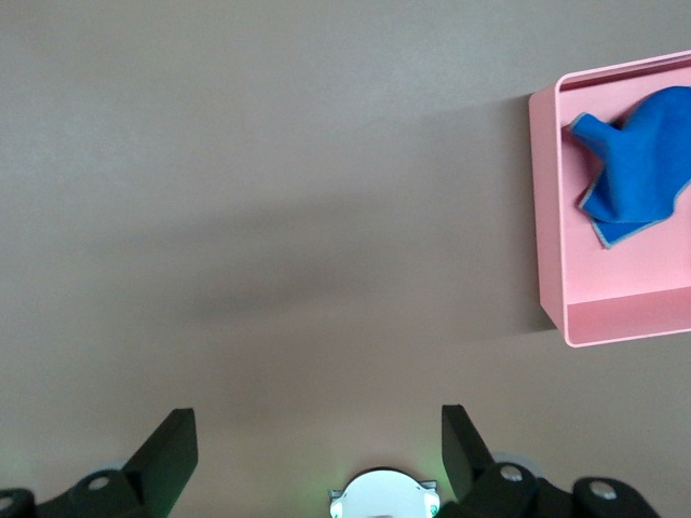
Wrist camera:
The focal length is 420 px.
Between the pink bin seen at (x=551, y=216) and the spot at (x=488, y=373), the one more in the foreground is the pink bin seen at (x=551, y=216).
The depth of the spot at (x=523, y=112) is 21 inches.
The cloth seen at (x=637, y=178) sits 19 inches from the camera.
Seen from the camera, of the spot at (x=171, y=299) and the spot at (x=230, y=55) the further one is the spot at (x=171, y=299).
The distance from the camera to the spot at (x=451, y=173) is 22 inches.
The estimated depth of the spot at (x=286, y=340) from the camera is 25 inches.
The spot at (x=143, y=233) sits 24 inches from the camera.
